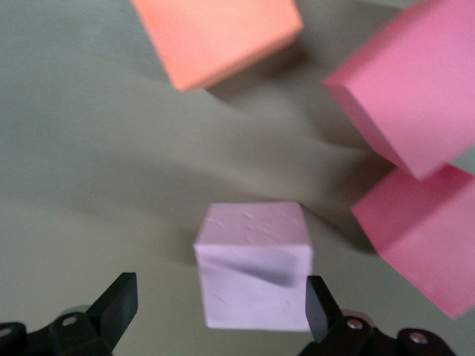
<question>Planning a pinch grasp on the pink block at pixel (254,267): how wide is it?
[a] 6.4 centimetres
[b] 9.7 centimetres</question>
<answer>a</answer>
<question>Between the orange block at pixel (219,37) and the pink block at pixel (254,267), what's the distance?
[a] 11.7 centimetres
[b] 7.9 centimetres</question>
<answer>a</answer>
